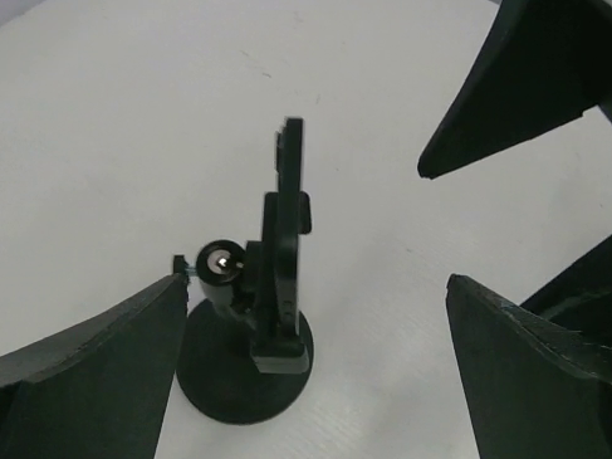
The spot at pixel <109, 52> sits 22.0in from the camera.
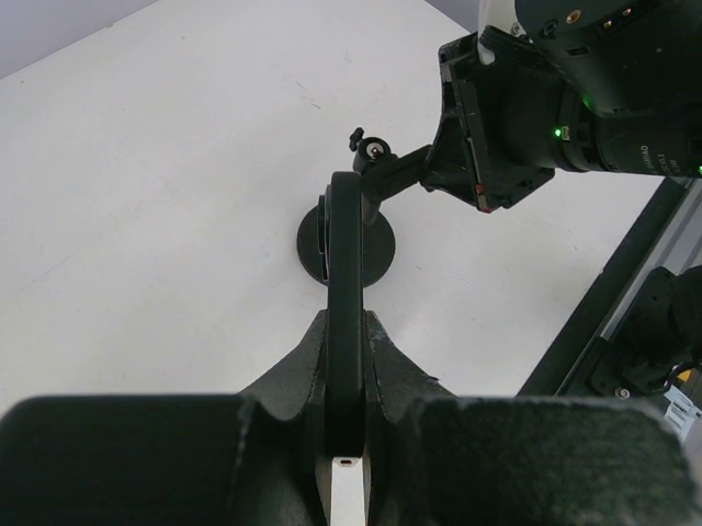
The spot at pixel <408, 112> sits 23.0in from the camera.
